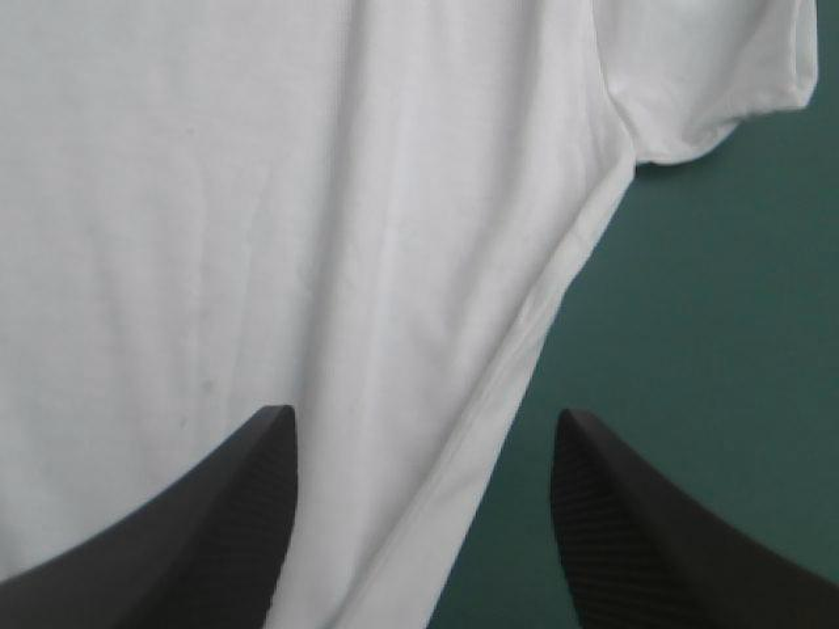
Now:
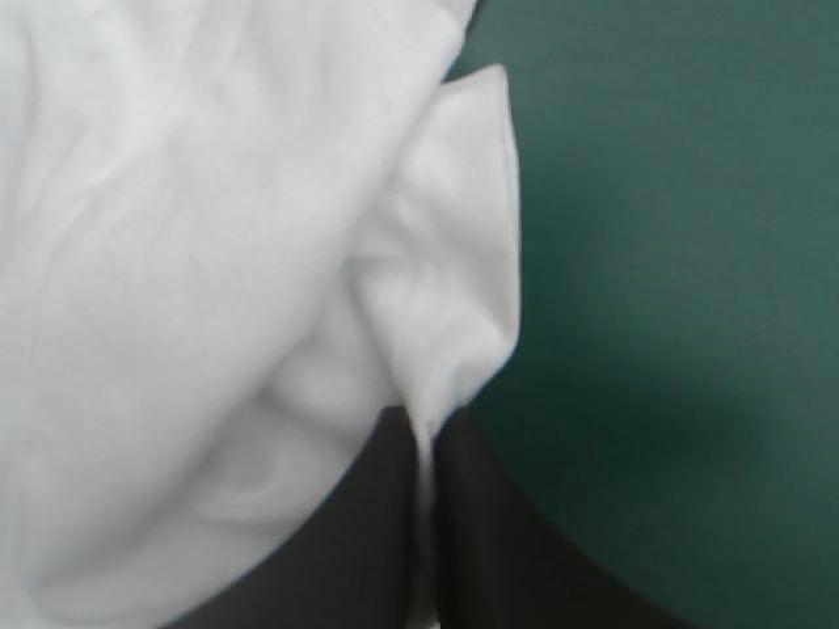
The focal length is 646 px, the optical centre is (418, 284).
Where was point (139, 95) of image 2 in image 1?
[409, 310]
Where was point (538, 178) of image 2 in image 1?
[629, 393]
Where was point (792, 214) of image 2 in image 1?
[752, 431]
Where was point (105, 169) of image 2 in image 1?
[383, 348]
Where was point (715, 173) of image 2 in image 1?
[716, 405]
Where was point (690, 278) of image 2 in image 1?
[702, 458]
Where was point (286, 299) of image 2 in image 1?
[491, 439]
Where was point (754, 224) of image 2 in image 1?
[734, 434]
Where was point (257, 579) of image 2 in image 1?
on the gripper
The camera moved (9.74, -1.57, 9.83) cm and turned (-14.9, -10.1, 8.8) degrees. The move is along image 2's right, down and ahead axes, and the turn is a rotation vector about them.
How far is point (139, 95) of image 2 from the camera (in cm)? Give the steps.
Same point in image 1: (409, 310)
Lens distortion: small
Without the rotation = (409, 310) rotated by (14.9, 10.1, -8.8) degrees = (516, 131)
Parallax in x = 516 − 139 = 377 px
Pixels from centre = 516 − 418 = 98 px
Depth = (focal length × move right − pixels from centre × move ahead) ÷ parallax = (646 × 9.74 − 98 × 9.83) ÷ 377 = (6292.04 − 963.34) ÷ 377 = 5328.7 ÷ 377 = 14.1 cm
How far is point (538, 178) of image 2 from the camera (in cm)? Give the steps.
Same point in image 1: (629, 393)
Lens distortion: small
Without the rotation = (629, 393) rotated by (14.9, 10.1, -8.8) degrees = (766, 181)
Parallax in x = 766 − 538 = 228 px
Pixels from centre = 766 − 418 = 348 px
Depth = (focal length × move right − pixels from centre × move ahead) ÷ parallax = (646 × 9.74 − 348 × 9.83) ÷ 228 = (6292.04 − 3420.84) ÷ 228 = 2871.2 ÷ 228 = 12.6 cm
